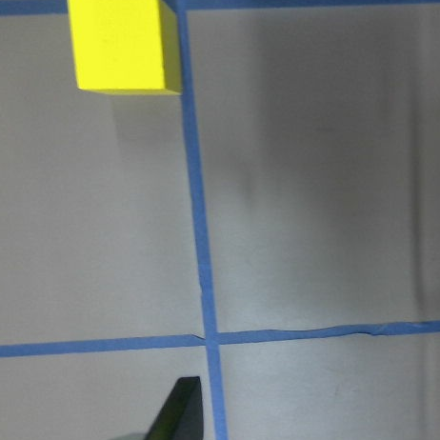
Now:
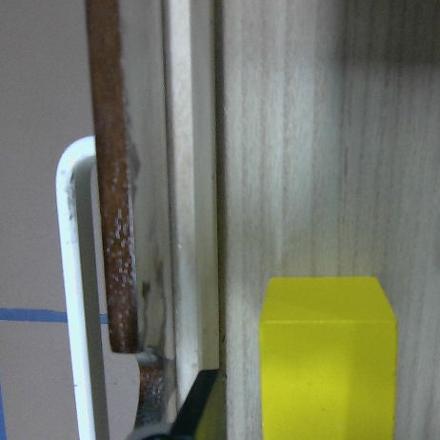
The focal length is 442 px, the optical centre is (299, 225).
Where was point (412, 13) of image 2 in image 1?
out of view
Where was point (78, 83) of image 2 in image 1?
[303, 108]
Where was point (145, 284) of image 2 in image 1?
out of view
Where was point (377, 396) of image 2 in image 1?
out of view
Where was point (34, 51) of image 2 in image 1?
[261, 81]
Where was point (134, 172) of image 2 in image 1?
out of view
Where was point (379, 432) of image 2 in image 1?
out of view
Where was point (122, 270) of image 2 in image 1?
out of view
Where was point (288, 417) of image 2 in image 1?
out of view
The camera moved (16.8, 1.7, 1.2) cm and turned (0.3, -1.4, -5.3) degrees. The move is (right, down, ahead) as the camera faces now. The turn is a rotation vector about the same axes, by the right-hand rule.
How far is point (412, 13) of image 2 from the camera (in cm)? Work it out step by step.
In image 1: out of view, so can't triangulate
Depth ≈ 17.7 cm
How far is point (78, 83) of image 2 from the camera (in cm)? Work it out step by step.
In image 1: (303, 108)
Lens distortion: small
Corrected for the turn = (303, 108) rotated by (-0.3, 1.4, 5.3) degrees = (324, 112)
Parallax in x = 324 − 78 = 246 px
Pixels from centre = 324 − 299 = 25 px
Depth = (focal length × move right − pixels from centre × move ahead) ÷ parallax = (442 × 16.8 − 25 × 1.2) ÷ 246 = (7425.6 − 30) ÷ 246 = 7395.6 ÷ 246 = 30.1 cm
